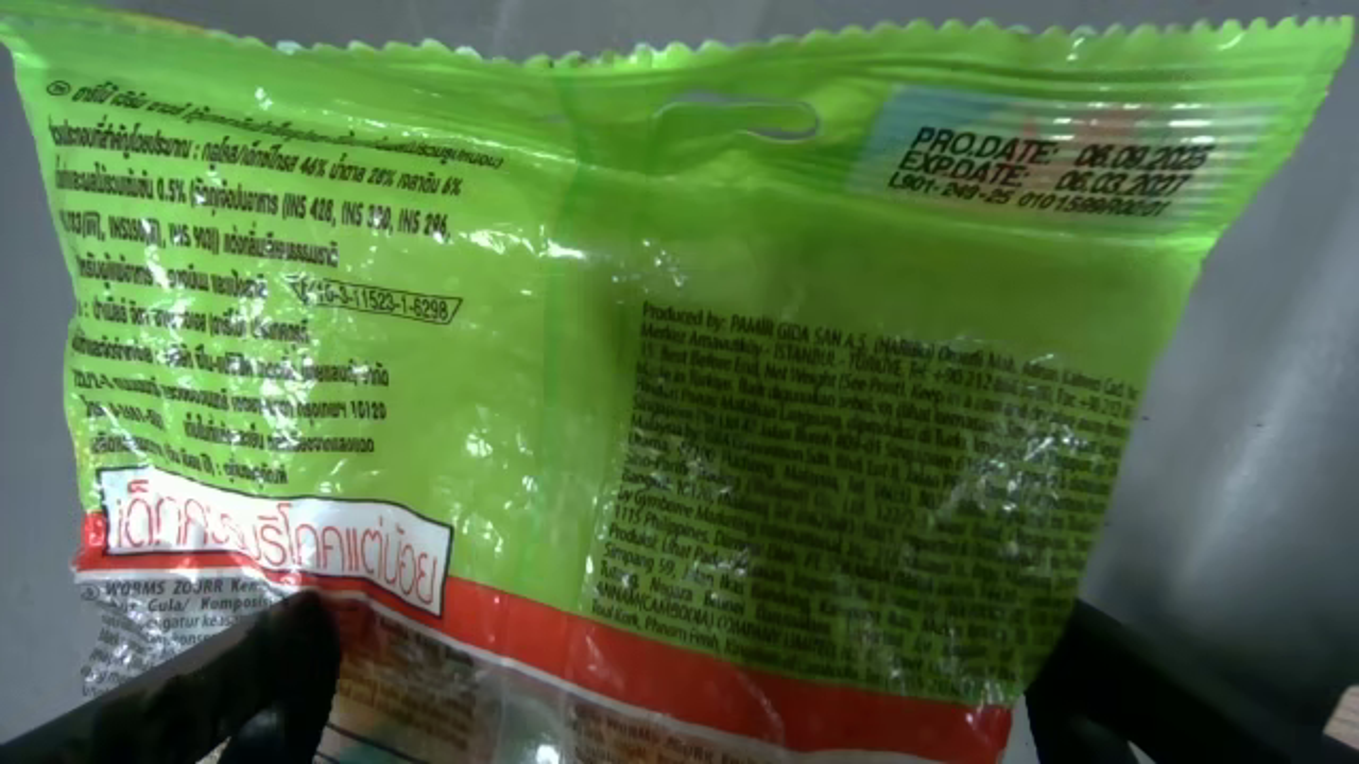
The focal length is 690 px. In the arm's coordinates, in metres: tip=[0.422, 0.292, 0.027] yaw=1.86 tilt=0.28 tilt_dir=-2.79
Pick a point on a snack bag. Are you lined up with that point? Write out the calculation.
Snack bag: at (663, 499)
Spot straight below the gripper: (675, 627)
Offset right in the picture ~ -0.002 m
Offset up in the picture ~ 0.020 m
Picture right, in the arm's axes = (cos(yaw), sin(yaw)) = (cos(1.86), sin(1.86)) = (-0.285, 0.958)
Picture up, in the arm's axes = (-sin(yaw), cos(yaw)) = (-0.958, -0.285)
Move = offset right * picture right + offset up * picture up = -0.002 * (-0.285, 0.958) + 0.020 * (-0.958, -0.285) = (-0.019, -0.008) m
Target = tip + move = (0.422, 0.292) + (-0.019, -0.008) = (0.403, 0.284) m
Distance to move = sqrt((-0.019)**2 + (-0.008)**2) = 0.021 m
Lined up (within 0.02 m)? 0.021 >= 0.02, so no
